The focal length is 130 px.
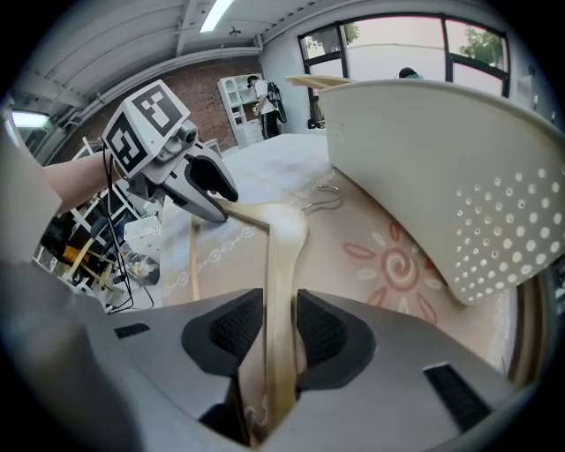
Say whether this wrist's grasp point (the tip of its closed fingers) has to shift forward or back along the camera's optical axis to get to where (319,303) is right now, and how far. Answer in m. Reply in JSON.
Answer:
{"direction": "back", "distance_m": 0.027}

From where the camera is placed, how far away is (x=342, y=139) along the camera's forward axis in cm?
17.5

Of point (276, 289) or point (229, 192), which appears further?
point (229, 192)

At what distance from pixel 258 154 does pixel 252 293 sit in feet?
1.432

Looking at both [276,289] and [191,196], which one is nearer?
[276,289]

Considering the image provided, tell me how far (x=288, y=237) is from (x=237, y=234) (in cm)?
7.2

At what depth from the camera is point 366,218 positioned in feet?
0.482

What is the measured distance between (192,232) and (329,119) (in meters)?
0.295

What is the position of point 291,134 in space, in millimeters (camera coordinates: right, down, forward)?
(51, -431, 567)

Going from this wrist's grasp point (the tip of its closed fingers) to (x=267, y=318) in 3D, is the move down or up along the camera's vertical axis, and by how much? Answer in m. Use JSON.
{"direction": "down", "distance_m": 0.027}

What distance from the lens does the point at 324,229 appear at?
15.1cm

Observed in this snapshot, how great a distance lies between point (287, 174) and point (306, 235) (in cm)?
16.8

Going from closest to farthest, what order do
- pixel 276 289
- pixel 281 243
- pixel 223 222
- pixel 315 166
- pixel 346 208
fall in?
pixel 276 289, pixel 281 243, pixel 346 208, pixel 223 222, pixel 315 166

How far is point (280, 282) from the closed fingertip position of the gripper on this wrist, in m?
0.011

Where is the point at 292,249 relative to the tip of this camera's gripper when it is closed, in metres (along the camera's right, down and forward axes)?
(0.018, -0.029, 0.024)

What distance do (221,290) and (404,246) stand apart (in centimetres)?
20.2

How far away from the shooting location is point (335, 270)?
116 millimetres

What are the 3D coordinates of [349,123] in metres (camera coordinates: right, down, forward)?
(0.091, -0.136, 0.142)

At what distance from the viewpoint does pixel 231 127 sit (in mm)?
2667

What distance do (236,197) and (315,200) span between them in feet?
0.415

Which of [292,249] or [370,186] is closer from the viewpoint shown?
[292,249]

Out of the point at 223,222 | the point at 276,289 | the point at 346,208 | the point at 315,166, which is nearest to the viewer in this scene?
the point at 276,289

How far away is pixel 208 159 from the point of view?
0.577 ft

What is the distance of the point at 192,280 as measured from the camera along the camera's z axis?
13.1 centimetres

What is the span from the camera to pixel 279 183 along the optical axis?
24.7 cm

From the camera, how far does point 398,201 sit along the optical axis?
0.115 metres

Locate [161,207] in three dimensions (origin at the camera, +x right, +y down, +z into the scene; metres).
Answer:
(-2.153, -0.306, 1.935)
